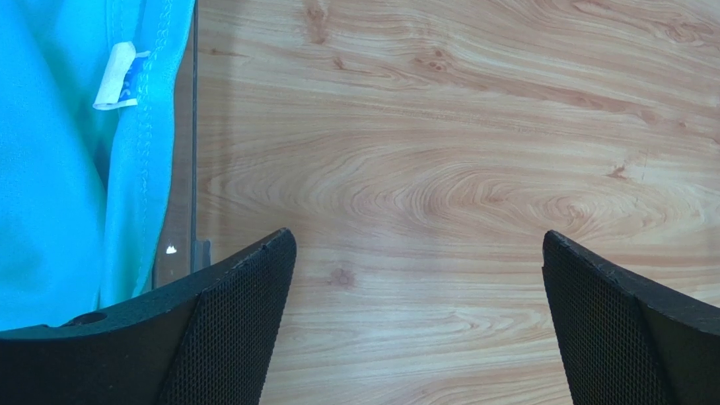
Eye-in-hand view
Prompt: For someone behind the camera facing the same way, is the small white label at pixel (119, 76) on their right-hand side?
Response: no

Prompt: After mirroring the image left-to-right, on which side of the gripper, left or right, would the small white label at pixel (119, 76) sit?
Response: right

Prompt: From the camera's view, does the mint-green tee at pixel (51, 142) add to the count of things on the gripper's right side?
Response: no

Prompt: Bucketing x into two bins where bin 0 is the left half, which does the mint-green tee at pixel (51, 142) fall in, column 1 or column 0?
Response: column 0

